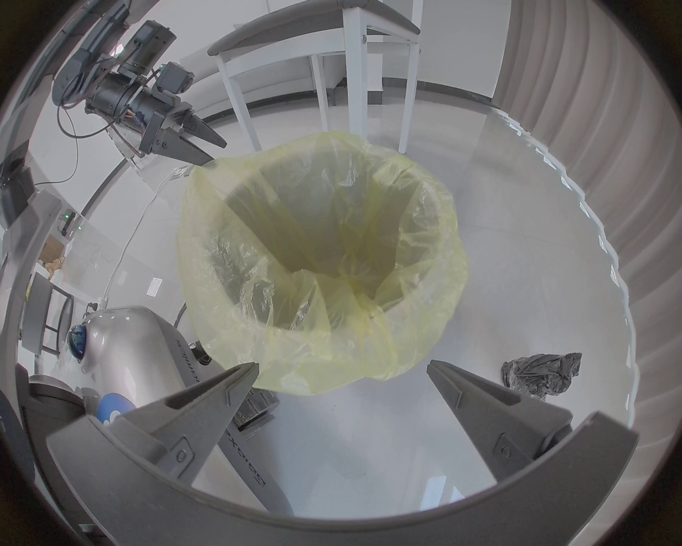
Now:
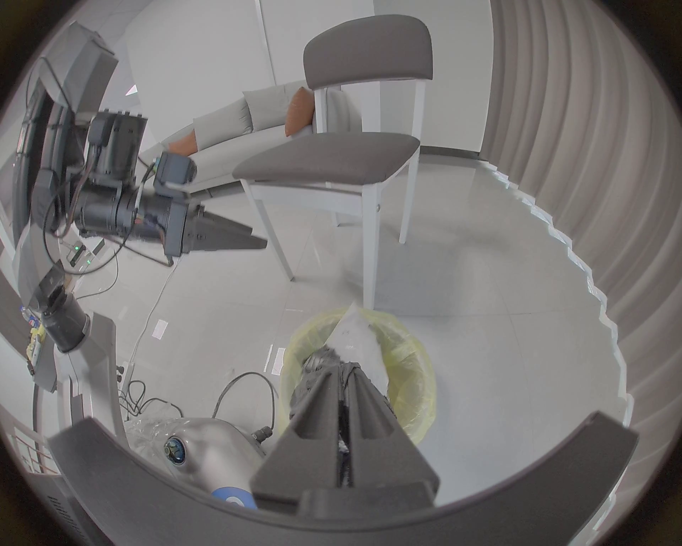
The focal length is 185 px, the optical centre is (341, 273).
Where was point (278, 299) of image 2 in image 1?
hidden
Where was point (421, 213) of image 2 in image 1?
[426, 133]
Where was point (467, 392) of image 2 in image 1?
[481, 312]
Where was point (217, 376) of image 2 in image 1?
[180, 289]
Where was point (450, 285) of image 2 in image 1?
[457, 195]
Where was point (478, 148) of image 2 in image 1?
[491, 95]
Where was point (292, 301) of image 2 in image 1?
hidden
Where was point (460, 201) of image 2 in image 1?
[470, 131]
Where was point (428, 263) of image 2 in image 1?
[432, 172]
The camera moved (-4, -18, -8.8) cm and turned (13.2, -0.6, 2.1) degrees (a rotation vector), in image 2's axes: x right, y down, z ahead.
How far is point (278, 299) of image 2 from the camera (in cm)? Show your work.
Same point in image 1: hidden, so can't triangulate
Estimated depth ~ 65.9 cm
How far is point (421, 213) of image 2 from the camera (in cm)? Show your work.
Same point in image 1: (426, 133)
Lens distortion: too large to triangulate
Estimated depth ~ 91.7 cm
